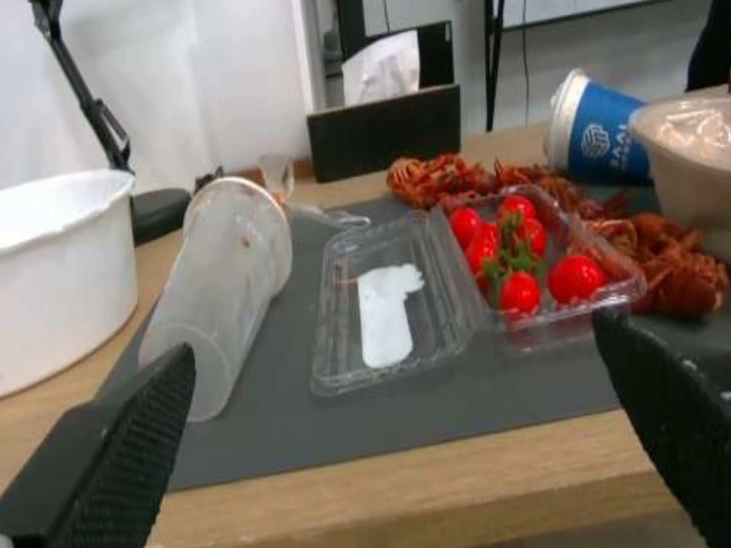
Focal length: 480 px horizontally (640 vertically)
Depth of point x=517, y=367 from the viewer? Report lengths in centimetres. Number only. 29.3
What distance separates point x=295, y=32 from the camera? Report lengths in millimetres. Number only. 772
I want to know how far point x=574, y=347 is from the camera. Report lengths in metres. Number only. 0.304
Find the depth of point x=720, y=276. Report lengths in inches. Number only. 11.6
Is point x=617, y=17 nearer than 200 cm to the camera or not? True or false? false
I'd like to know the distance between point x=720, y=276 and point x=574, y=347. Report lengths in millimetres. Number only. 89
